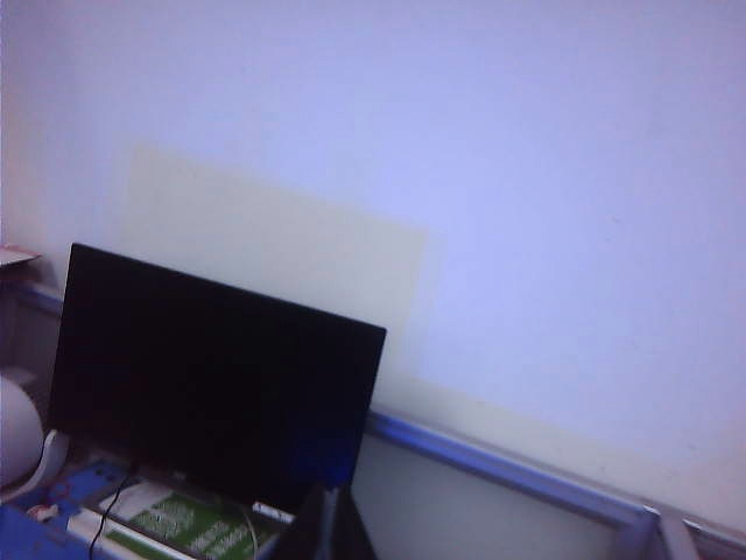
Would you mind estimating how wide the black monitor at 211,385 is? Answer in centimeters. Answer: Looks like 30.7 cm.
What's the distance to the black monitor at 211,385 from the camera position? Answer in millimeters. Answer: 807 mm or so.
